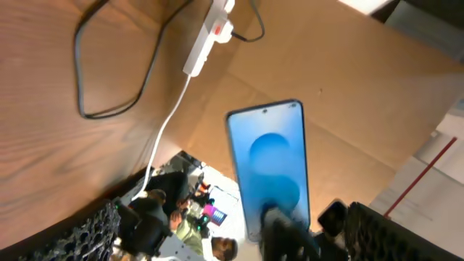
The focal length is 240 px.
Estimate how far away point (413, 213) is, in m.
2.751
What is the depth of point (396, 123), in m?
0.874
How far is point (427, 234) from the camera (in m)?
2.505
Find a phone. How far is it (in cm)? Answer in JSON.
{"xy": [264, 126], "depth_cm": 22.9}
